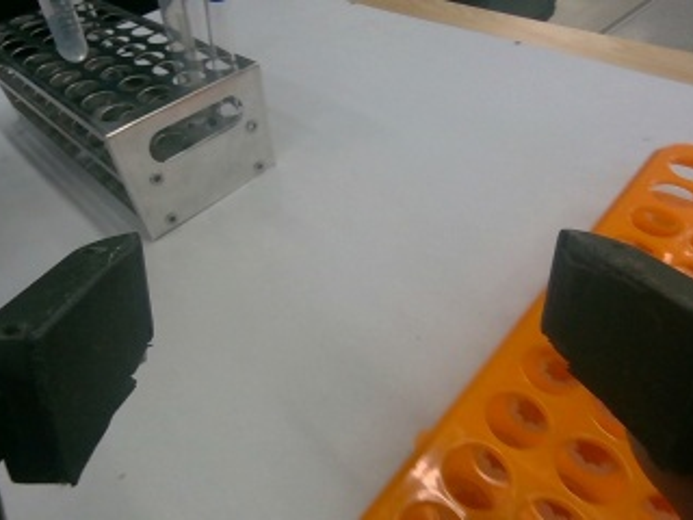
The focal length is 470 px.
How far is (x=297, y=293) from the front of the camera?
24.8cm

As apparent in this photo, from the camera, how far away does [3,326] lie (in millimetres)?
61

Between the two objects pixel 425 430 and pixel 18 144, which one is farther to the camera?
pixel 18 144

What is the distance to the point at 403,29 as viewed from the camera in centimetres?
46.9

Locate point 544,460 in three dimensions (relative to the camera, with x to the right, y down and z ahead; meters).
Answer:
(0.057, 0.058, 0.139)

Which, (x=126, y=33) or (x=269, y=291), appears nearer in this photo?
(x=269, y=291)

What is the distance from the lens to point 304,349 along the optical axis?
0.737 feet

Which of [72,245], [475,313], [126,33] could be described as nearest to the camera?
[475,313]

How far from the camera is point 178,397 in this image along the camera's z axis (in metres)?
0.210

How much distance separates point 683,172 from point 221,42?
25.0cm

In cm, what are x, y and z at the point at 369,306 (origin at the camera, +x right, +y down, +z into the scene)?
(1.1, 2.4, 24.0)

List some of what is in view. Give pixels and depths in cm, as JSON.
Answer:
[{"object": "metal rack", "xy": [170, 120], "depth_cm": 25.0}]

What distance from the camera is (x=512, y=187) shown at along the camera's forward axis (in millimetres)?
297

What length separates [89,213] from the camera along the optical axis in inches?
11.96

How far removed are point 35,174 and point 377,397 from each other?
1.005 ft

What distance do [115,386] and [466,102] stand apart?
0.348m

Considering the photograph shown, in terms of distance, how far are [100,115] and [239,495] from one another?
20.1 centimetres

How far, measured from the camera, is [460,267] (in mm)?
255
